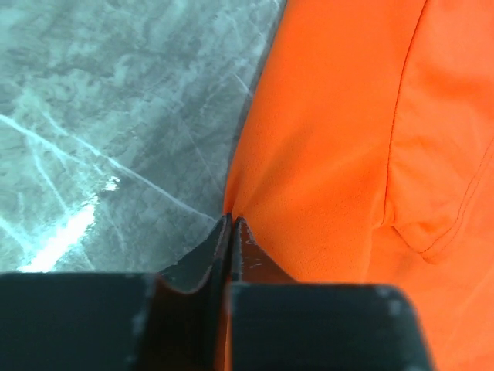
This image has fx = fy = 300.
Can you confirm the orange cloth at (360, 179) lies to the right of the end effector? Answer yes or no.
yes

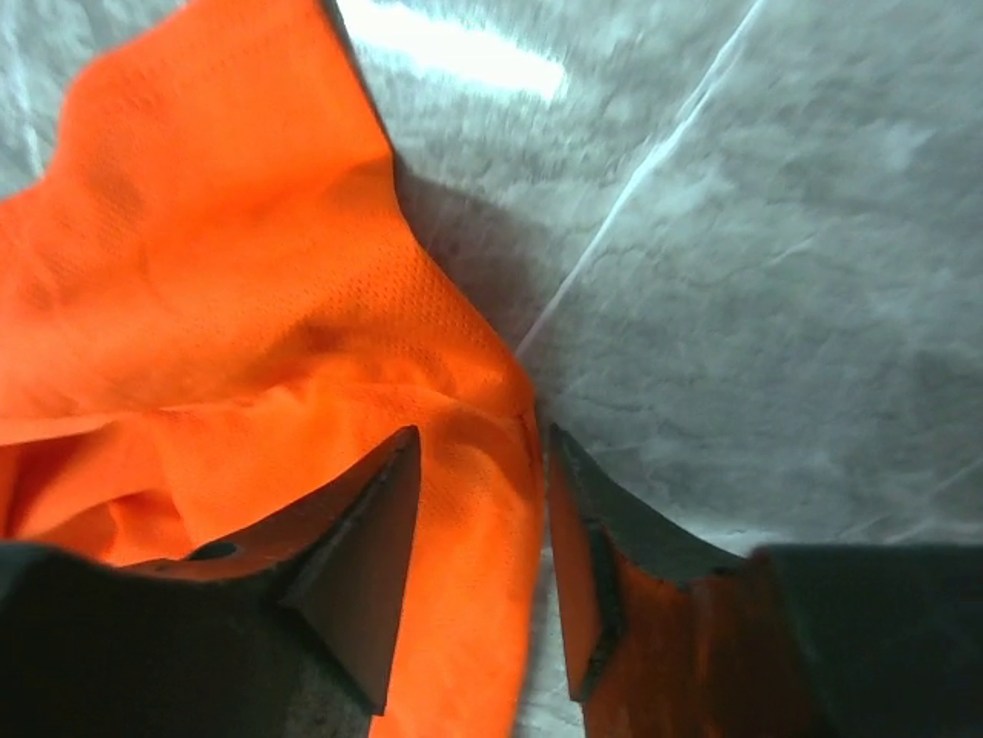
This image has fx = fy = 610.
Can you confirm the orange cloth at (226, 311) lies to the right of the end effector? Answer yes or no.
no

